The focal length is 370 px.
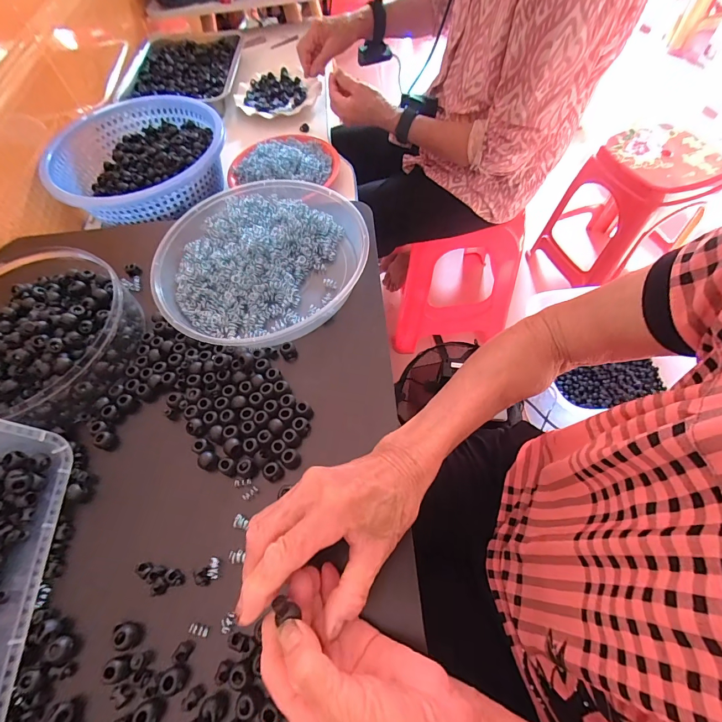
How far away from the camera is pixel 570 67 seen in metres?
0.50

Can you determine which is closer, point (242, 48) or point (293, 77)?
point (293, 77)

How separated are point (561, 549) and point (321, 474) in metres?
0.23

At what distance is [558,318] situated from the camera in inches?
14.19

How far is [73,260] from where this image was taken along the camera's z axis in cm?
41.8

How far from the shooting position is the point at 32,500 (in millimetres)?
305

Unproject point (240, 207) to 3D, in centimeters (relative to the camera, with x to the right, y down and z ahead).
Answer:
(-14.5, -18.5, 45.0)

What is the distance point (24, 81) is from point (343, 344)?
29.86 inches

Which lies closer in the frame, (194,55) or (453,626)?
(453,626)

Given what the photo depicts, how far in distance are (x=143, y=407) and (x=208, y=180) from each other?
1.346 ft

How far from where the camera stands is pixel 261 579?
21.5 centimetres

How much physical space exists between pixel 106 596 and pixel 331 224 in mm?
421

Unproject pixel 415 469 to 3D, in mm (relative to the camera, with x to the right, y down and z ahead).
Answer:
(40, 80, 276)

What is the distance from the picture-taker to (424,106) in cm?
70.3

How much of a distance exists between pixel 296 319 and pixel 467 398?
0.19 metres

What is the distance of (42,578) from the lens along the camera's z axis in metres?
0.29

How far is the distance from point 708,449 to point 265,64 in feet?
3.62

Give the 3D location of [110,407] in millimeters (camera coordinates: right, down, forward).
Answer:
(-240, 45, 356)

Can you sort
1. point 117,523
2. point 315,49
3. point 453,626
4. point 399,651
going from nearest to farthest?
point 399,651 < point 117,523 < point 453,626 < point 315,49

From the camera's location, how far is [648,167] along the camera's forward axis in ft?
3.15

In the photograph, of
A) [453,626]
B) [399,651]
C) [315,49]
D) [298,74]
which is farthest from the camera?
[298,74]

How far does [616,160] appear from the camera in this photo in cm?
97.3

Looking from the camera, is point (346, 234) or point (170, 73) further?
point (170, 73)
